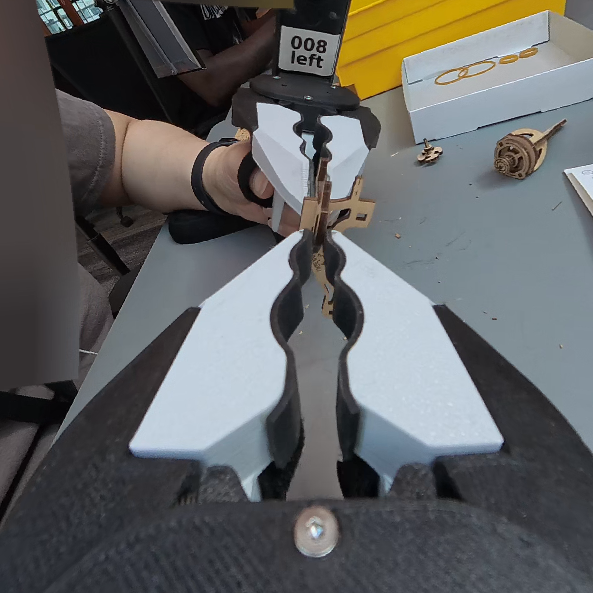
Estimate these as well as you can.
Tell me how far it is between the round wooden subassembly at (518, 152) and the white box at (568, 86).
Answer:
0.114 m
Tell me how far it is between the point at (288, 229) and the point at (480, 483).
Answer:
0.230 m
Tell me how far it is between the point at (396, 189) and the point at (69, 68).
Answer:
1.219 m
Tell me how far it is between the point at (393, 80) and the point at (144, 430).
Answer:
0.534 m
The round wooden subassembly at (518, 152): less than 0.13 m from camera?
Answer:
no
